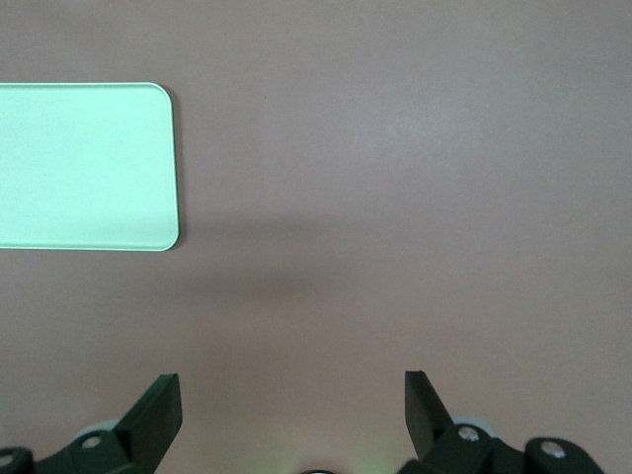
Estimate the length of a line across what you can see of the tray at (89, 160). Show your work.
Real span ≈ 26.6 cm
Edge pixels: (89, 84), (89, 249)
Span in pixels = 249 - 84 = 165 px
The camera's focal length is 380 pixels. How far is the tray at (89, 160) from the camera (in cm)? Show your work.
Depth = focal length · real span / span in pixels = 380 · 26.6 / 165 = 61.3 cm
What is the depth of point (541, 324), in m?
0.624
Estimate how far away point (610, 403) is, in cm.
64.3
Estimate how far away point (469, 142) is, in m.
0.577
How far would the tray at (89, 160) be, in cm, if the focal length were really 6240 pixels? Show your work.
Depth = focal length · real span / span in pixels = 6240 · 26.6 / 165 = 1006.0 cm
